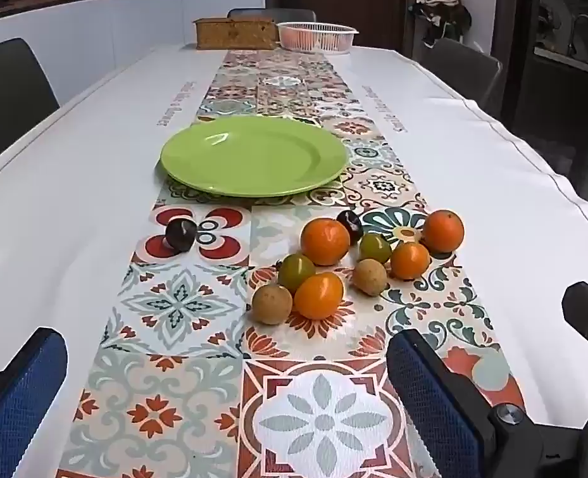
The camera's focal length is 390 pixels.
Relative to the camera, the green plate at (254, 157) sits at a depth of 464mm.
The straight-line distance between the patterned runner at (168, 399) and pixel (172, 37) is 2175mm.
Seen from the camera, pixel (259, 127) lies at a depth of 519mm.
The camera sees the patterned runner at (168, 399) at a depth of 211mm.
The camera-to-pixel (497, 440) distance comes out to 66mm.
